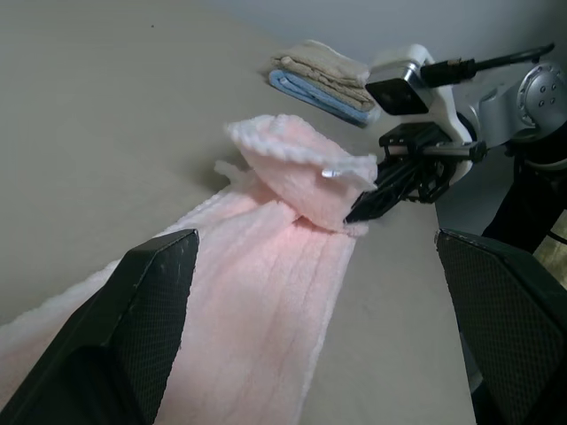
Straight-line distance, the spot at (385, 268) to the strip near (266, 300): 110 mm.
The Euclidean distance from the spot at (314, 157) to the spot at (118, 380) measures 178 mm.
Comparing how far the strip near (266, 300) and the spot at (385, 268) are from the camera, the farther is the spot at (385, 268).
